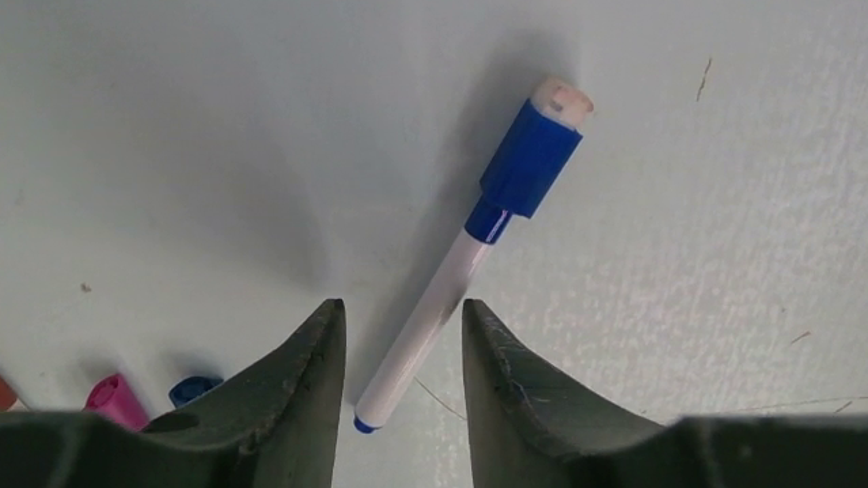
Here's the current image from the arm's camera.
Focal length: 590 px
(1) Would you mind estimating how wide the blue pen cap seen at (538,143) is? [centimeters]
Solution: For the blue pen cap seen at (538,143), the width is 1.4 centimeters.
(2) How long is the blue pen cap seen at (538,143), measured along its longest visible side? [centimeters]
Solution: Measured along its longest side, the blue pen cap seen at (538,143) is about 2.4 centimeters.
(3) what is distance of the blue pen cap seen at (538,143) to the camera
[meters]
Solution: Seen from the camera, the blue pen cap seen at (538,143) lies at a depth of 0.126 meters.
